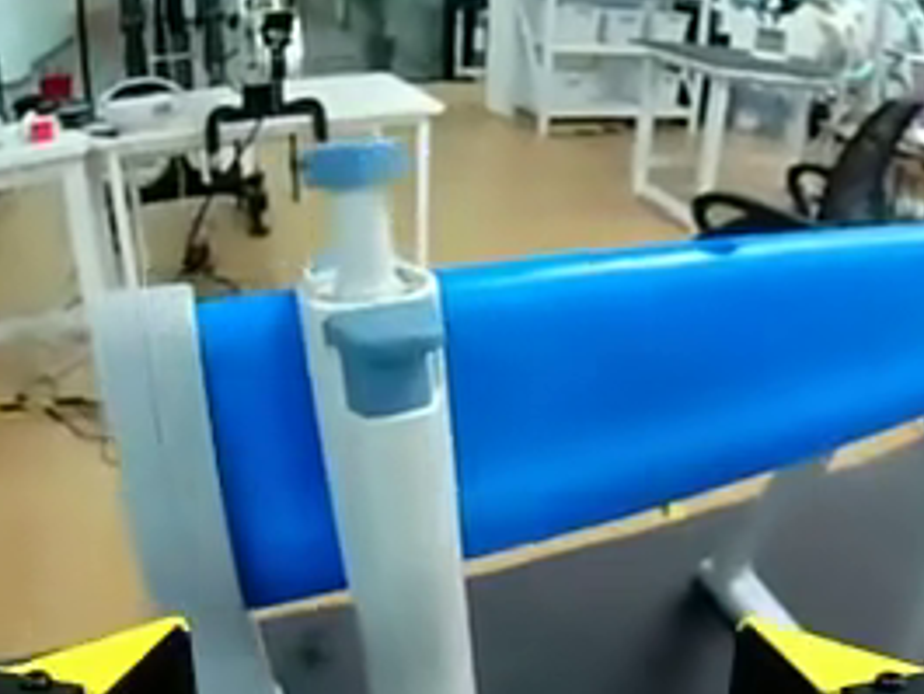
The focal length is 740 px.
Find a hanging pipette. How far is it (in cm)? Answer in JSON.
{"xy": [392, 535], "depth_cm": 13.1}
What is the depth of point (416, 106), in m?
1.65
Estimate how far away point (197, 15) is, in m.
2.61
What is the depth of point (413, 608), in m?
0.14
